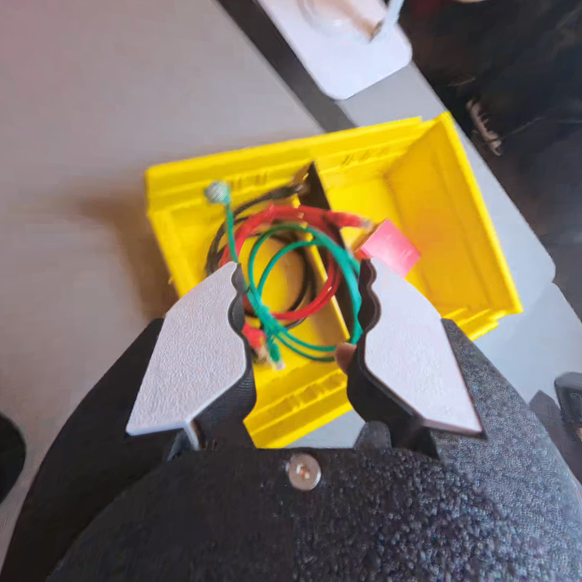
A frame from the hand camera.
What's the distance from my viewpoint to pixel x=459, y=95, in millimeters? 1267 millimeters
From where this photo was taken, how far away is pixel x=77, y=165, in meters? 0.271 meters
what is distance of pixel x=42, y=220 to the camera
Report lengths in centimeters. 26.1 centimeters
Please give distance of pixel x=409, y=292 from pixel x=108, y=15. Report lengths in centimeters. 42.0 centimeters
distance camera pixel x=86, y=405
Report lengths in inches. 2.7 inches
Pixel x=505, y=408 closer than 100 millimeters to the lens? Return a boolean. true
